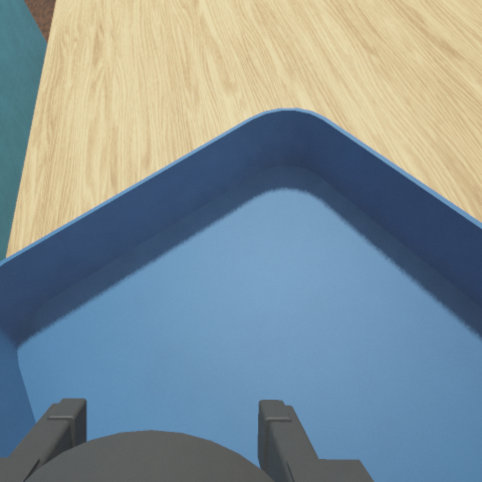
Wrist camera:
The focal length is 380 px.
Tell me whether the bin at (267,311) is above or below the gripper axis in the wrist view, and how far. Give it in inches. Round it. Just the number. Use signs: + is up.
1
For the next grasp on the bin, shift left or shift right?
right
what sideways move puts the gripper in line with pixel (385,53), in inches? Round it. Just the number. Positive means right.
8
